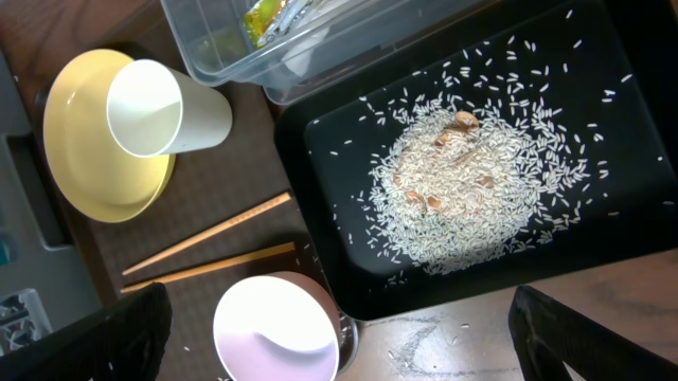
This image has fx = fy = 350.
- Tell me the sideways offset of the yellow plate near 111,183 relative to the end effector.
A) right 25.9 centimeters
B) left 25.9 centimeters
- B)
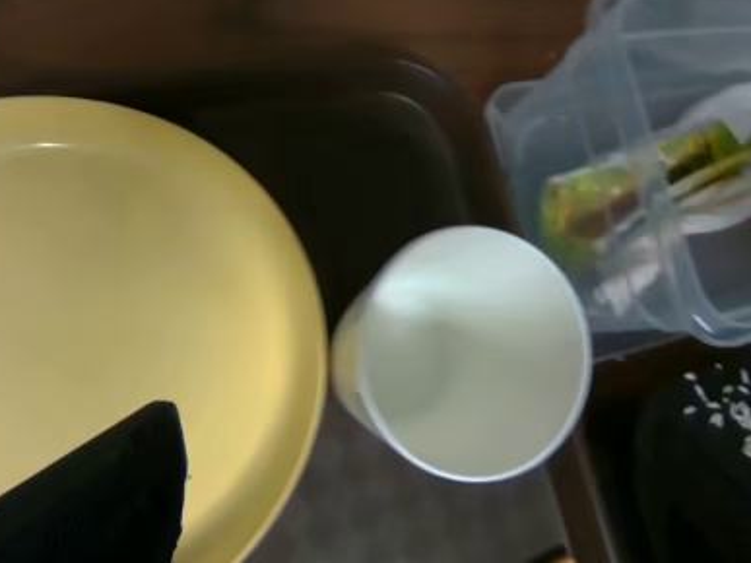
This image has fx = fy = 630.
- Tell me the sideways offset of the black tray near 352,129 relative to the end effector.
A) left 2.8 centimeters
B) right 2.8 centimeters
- A)
